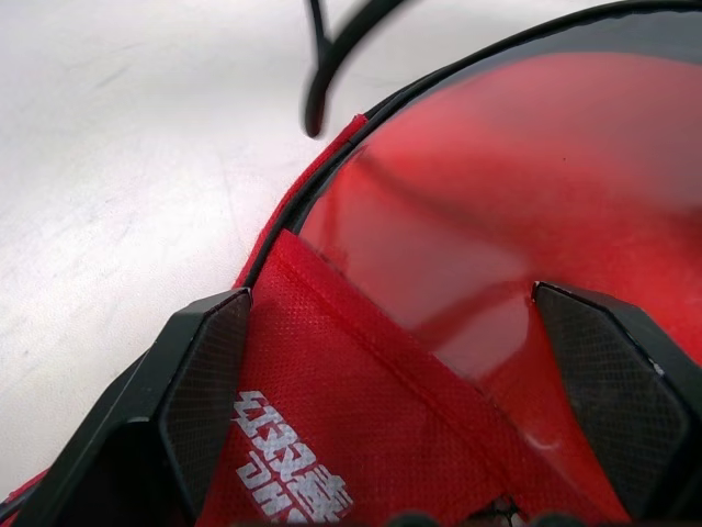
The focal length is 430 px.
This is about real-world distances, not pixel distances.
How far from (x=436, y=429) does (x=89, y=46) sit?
240mm

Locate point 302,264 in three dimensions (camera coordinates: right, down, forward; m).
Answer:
(-0.011, 0.000, 0.113)

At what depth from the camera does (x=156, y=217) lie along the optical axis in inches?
5.92

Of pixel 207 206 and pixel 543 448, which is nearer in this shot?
pixel 543 448

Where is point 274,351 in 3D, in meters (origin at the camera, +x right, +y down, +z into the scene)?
(-0.016, 0.020, 0.100)

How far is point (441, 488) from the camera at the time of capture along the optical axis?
0.270 feet

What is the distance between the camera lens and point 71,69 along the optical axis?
20.6cm

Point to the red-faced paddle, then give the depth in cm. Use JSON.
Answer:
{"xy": [517, 232], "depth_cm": 11.0}

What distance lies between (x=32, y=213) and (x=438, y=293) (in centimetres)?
15.0

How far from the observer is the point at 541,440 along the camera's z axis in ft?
0.280

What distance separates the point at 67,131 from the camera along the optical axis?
7.18 inches

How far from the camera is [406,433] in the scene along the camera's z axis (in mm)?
89

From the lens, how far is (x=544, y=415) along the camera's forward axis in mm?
86

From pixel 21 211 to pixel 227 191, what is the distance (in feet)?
0.261

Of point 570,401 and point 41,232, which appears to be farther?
point 41,232

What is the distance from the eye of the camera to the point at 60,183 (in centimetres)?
16.5

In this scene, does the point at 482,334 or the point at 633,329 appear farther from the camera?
the point at 482,334

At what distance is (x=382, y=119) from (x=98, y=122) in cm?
12.5
